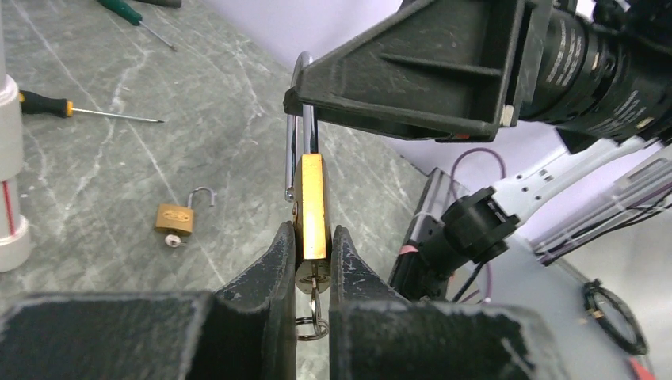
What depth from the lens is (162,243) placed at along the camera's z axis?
1.158ft

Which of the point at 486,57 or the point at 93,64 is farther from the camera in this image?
the point at 93,64

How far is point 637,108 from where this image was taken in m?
0.18

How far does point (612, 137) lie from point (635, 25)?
2.52 inches

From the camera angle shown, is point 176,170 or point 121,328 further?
point 176,170

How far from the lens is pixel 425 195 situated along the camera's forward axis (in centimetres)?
67.4

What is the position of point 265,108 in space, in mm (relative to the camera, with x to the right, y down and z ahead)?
(-122, -145, 597)

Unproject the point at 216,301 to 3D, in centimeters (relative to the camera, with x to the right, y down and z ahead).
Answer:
(-1.2, 1.1, 3.4)

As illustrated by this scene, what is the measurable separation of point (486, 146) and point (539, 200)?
30.5cm

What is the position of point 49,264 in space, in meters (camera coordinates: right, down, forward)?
(-0.247, 0.062, 0.293)

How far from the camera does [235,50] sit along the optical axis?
2.212ft

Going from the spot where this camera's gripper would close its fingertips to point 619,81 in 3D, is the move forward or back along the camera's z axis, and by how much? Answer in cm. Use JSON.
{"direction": "forward", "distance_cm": 2.5}

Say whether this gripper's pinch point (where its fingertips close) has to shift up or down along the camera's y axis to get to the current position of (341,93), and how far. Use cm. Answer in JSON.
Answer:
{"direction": "up", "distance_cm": 5.7}

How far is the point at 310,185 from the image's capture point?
132 mm

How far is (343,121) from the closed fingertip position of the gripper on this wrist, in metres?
0.07

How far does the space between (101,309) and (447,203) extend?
2.313 feet

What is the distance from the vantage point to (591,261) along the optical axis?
2.907ft

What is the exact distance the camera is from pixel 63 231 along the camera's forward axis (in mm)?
314

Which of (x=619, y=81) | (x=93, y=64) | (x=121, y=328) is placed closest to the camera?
(x=121, y=328)

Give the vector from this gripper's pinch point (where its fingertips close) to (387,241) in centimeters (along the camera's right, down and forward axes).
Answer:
(8.8, 6.0, 38.3)

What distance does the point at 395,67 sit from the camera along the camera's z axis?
139mm

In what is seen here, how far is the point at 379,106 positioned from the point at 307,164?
0.122ft

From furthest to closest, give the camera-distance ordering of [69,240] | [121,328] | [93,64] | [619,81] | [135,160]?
[93,64]
[135,160]
[69,240]
[619,81]
[121,328]

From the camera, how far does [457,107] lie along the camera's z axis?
14.6 cm

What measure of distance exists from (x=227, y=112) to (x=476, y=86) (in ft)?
1.52

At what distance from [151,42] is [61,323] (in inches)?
25.52

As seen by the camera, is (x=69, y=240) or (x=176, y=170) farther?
(x=176, y=170)
